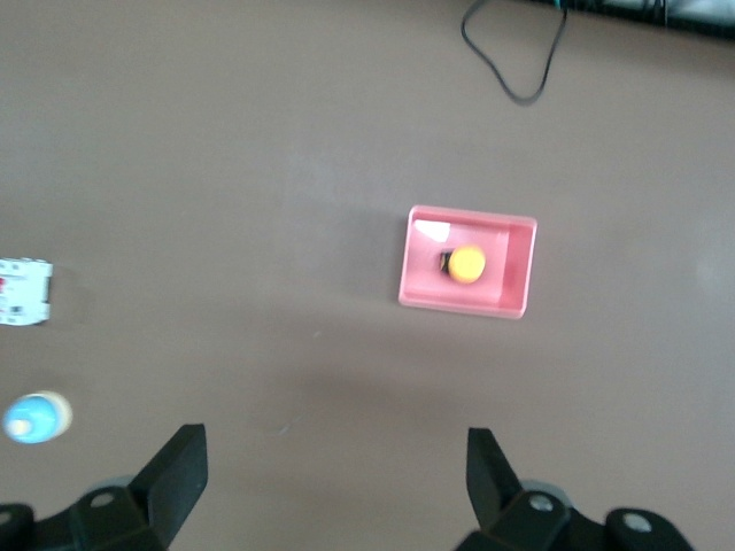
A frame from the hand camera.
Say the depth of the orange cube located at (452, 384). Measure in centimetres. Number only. No orange cube in this image
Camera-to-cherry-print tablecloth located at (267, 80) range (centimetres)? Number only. Not in this picture
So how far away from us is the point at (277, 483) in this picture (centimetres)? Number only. 58.9
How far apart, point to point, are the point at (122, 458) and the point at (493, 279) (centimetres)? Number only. 54.4
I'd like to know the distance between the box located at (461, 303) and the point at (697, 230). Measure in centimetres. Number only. 33.1
